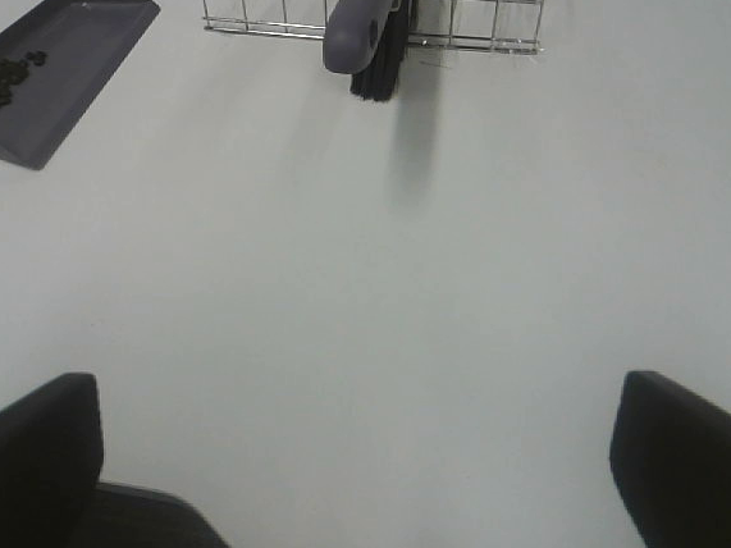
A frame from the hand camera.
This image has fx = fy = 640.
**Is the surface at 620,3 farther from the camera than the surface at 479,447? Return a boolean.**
true

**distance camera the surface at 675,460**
roughly 10.2 cm

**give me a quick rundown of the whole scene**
A mostly empty white surface, seen between two dark gripper fingers at the bottom corners. A dark grey tray with some small dark pieces is at the top left, and a metal wire rack is along the top edge. A dark grey rounded handle-like object and some black bristle-like strands are at the rack, partly cut off by the frame.

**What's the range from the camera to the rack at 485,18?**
roughly 57.8 cm

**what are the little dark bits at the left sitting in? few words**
in the dark grey tray

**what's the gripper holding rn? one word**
Nothing

